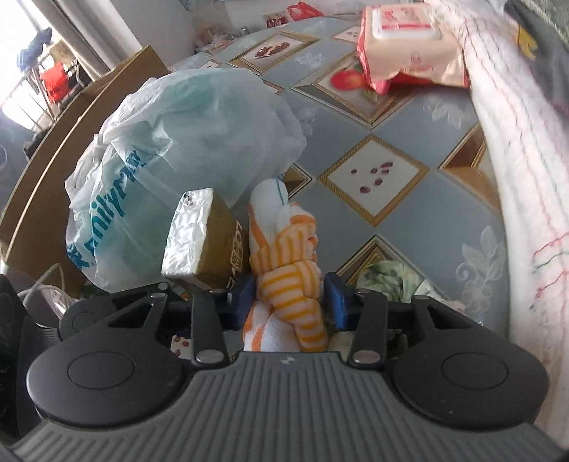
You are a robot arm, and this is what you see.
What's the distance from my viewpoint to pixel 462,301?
The range from the camera to pixel 462,301 is 13.7 cm.
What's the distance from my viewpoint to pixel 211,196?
The range from the camera to pixel 211,196 is 13.9 cm.
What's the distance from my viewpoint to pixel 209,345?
The range from the camera to pixel 209,345 is 6.2 cm.
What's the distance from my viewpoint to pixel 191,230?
The range from the camera to pixel 191,230 is 13.1 cm.
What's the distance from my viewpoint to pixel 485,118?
The range from the camera to pixel 485,118 is 17.6 cm.
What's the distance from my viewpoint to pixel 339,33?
The range from the camera to pixel 339,33 is 37.6 cm.
